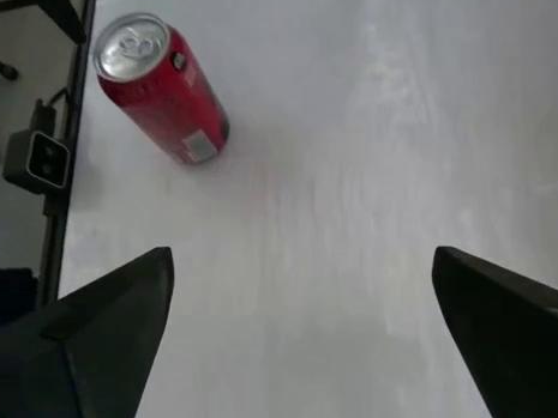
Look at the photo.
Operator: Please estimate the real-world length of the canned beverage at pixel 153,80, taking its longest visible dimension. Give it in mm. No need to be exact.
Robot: 124 mm.
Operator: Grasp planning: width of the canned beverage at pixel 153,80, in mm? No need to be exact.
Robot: 61 mm.
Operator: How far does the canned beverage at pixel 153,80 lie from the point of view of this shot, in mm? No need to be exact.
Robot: 247 mm.
